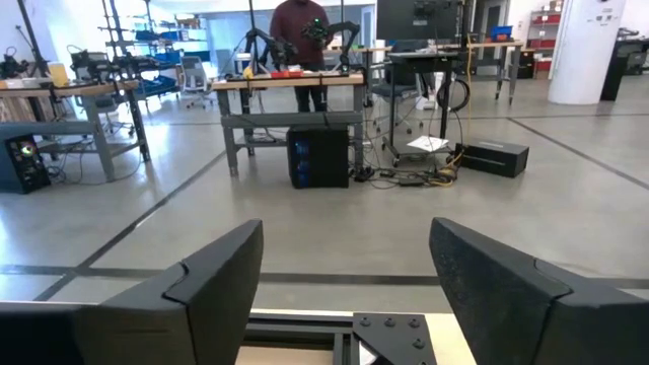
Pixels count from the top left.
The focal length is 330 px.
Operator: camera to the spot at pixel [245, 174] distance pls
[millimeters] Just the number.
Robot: 3057
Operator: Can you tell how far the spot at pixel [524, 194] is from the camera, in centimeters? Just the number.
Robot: 233.0
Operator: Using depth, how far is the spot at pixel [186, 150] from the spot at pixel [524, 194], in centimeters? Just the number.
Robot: 342.5
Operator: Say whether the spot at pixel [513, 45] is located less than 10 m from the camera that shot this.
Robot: Yep
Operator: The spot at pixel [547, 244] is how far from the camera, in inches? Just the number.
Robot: 70.3
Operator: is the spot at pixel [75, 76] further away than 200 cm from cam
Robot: Yep
